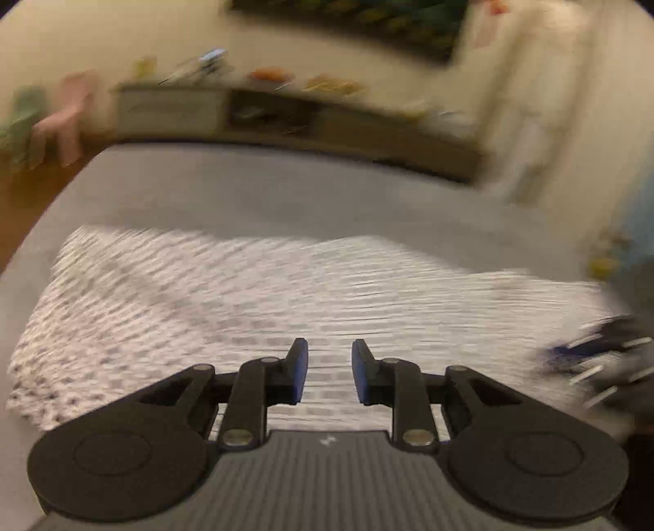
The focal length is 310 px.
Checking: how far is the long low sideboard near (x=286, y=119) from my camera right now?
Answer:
Approx. 153.7 cm
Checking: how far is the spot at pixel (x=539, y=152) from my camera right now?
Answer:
Approx. 159.9 cm
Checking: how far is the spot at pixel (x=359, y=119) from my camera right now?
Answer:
Approx. 144.1 cm
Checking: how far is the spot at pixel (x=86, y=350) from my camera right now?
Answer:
Approx. 19.1 cm
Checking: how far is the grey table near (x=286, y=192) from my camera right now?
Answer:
Approx. 45.1 cm
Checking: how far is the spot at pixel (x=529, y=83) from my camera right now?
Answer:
Approx. 132.4 cm
